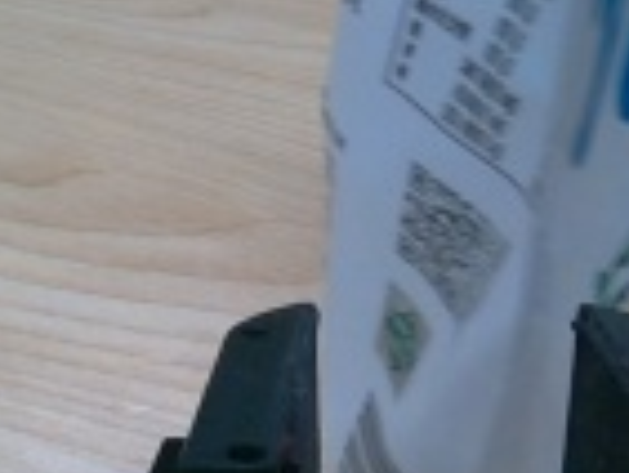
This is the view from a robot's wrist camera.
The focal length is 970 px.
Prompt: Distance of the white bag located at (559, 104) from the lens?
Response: About 111 mm.

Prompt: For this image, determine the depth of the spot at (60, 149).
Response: About 274 mm.

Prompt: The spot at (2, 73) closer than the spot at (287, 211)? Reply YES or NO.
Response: NO.

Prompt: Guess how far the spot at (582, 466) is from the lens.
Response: About 97 mm.

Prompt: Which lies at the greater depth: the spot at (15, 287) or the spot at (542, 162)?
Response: The spot at (15, 287).

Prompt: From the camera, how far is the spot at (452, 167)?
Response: About 121 mm.

